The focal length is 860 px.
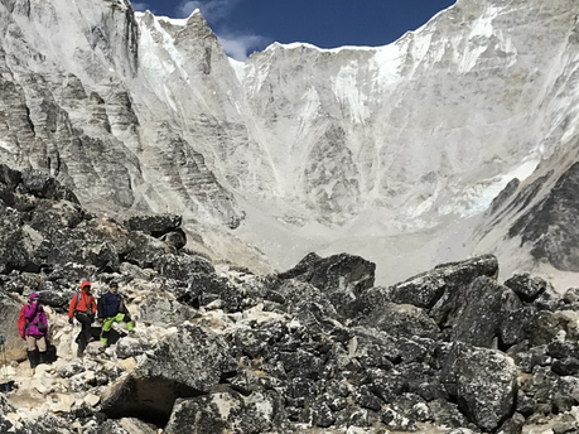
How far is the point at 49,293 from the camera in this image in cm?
1732

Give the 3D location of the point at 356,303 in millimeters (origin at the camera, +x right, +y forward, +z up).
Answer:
(1622, 20898, -2073)

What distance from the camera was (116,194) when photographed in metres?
77.3

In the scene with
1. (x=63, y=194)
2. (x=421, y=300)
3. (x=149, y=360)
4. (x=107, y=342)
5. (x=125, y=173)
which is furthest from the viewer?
(x=125, y=173)

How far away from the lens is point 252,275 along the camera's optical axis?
3030 cm

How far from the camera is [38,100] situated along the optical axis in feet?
259

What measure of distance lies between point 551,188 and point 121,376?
57473 millimetres

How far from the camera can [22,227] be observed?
2224 centimetres

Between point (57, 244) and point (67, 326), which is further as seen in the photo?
point (57, 244)

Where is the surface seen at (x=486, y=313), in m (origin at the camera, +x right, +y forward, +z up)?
(4.16, 18.23, -2.02)

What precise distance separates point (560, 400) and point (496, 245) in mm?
53541

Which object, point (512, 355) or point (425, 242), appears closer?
point (512, 355)

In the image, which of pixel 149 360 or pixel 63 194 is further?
pixel 63 194

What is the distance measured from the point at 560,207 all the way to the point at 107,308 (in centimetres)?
5271

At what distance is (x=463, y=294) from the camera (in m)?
19.1

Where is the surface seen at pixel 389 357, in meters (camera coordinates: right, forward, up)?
(1.87, 16.20, -2.61)

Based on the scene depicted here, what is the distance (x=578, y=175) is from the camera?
6591 cm

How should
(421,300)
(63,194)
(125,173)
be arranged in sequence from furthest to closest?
(125,173), (63,194), (421,300)

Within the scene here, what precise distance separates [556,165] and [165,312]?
6002 centimetres

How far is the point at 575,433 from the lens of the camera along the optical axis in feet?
42.3

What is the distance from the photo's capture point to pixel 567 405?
14315mm

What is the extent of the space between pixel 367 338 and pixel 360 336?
0.23m

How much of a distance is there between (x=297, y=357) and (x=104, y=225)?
35.6 ft
